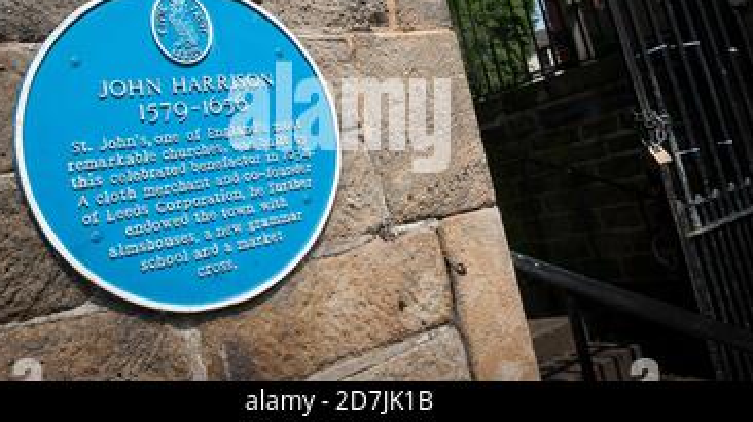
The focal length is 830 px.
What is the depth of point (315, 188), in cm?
141.4
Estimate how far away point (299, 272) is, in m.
1.382
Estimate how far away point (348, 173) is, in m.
1.448
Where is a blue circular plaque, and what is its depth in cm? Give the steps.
Pixel: (175, 147)
Endpoints: (77, 11), (278, 278)
Apparent size = sqrt((278 - 77)**2 + (278 - 11)**2) = 334 px
Real size ~ 54.0 cm
Distance from the camera = focal length * real size / apparent size = 830 * 54.0 / 334 = 134.2 cm
